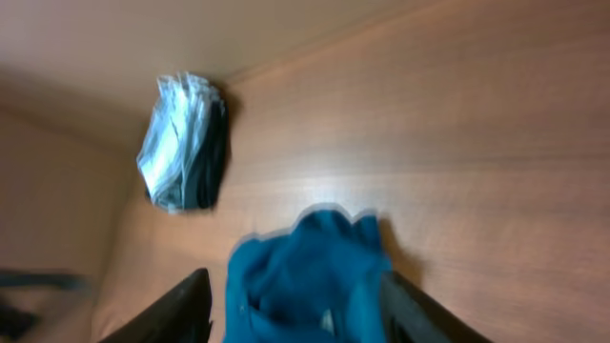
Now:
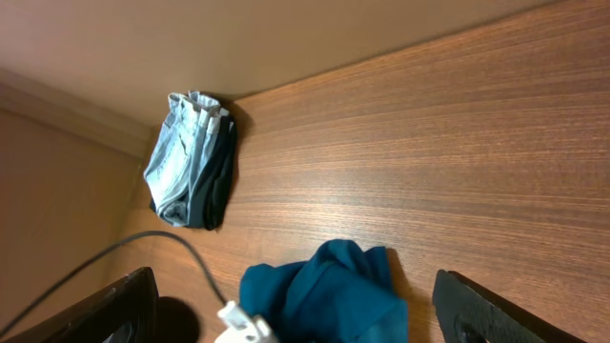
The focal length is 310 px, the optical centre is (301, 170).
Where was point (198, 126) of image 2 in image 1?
[190, 111]
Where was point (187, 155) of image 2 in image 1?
[179, 141]
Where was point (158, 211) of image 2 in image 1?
[153, 198]
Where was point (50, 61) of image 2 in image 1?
[37, 48]
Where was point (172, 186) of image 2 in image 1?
[166, 171]
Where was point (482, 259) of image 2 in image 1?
[472, 213]
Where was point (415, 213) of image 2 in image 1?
[405, 175]
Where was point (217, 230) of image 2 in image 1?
[212, 209]
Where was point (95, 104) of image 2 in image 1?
[86, 94]
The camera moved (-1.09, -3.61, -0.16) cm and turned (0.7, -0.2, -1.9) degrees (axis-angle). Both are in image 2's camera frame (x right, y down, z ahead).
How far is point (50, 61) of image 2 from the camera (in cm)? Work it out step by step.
Same point in image 1: (37, 48)
Lens distortion: small
Corrected for the turn = (37, 48) rotated by (-0.7, 0.2, 1.9) degrees = (44, 44)
Parallax in y = 44 - 61 = -17 px
Pixels from centre = 44 - 170 = -126 px
Depth = (focal length * move down - pixels from centre * move ahead) / parallax = (310 * (-3.61) - (-126) * (-0.16)) / (-17) = (-1119.1 - 20.16) / (-17) = -1139.26 / (-17) = 67.0 cm
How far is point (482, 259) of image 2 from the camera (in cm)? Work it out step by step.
Same point in image 1: (472, 213)
Lens distortion: small
Corrected for the turn = (472, 213) rotated by (-0.7, 0.2, 1.9) degrees = (472, 223)
Parallax in y = 223 - 259 = -36 px
Pixels from centre = 223 - 170 = 53 px
Depth = (focal length * move down - pixels from centre * move ahead) / parallax = (310 * (-3.61) - 53 * (-0.16)) / (-36) = (-1119.1 - (-8.48)) / (-36) = -1110.62 / (-36) = 30.9 cm
